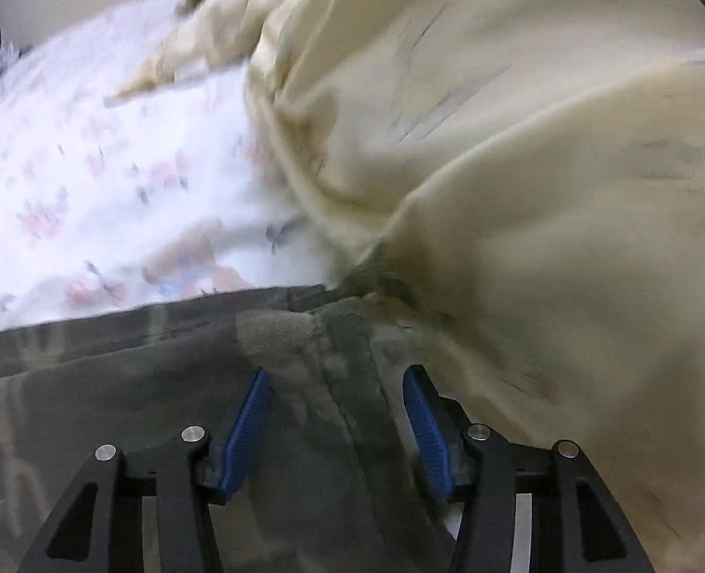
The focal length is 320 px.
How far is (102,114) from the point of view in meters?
0.195

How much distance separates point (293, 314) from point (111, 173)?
0.173m

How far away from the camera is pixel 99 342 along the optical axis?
111 mm

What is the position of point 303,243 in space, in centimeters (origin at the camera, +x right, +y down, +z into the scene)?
(-2.5, -2.2, 15.7)

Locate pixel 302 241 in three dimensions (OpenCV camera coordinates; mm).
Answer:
(-25, -23, 157)

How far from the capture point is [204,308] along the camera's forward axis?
13.0cm

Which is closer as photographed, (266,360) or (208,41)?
(266,360)

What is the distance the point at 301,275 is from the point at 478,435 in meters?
0.108

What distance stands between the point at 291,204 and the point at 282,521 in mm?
151

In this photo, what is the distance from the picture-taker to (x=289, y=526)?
89mm

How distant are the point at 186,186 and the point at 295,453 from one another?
0.156 m

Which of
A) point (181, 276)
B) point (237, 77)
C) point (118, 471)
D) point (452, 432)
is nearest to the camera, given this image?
point (118, 471)

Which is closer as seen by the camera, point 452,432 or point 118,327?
point 452,432

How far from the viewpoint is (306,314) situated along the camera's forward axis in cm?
13.2

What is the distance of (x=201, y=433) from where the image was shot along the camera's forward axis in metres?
0.066

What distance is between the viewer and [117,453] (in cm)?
5.2

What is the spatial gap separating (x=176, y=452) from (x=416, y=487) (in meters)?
0.091

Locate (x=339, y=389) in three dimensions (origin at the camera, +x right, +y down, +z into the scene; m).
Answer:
(-0.005, 0.041, 0.121)

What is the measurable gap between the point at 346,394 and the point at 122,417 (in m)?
0.097

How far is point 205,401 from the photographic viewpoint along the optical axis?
0.359 ft

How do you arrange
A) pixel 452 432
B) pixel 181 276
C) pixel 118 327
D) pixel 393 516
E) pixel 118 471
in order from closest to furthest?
pixel 118 471, pixel 452 432, pixel 393 516, pixel 118 327, pixel 181 276

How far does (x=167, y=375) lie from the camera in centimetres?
11.1

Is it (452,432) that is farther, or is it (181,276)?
(181,276)
